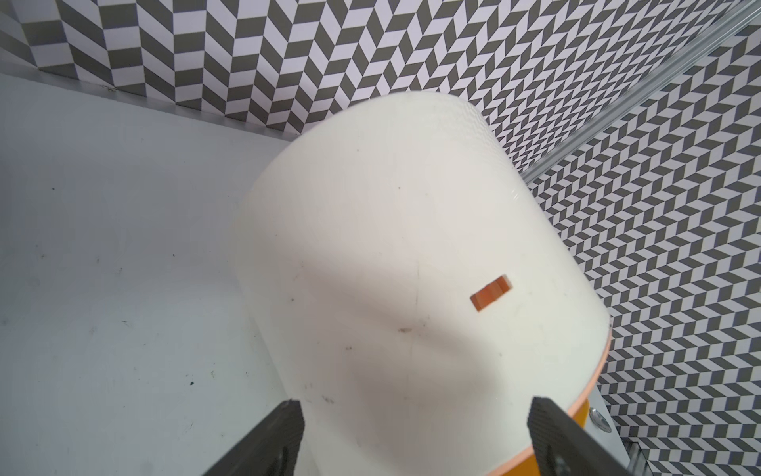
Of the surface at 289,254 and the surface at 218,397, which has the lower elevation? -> the surface at 218,397
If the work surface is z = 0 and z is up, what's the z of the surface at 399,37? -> approximately 17 cm
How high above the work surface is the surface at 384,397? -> approximately 19 cm
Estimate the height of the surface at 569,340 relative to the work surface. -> approximately 25 cm
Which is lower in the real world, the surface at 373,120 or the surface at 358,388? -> the surface at 358,388
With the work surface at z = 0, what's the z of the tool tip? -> approximately 22 cm
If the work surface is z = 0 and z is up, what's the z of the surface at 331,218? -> approximately 20 cm
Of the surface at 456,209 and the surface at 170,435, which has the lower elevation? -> the surface at 170,435
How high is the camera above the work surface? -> approximately 31 cm
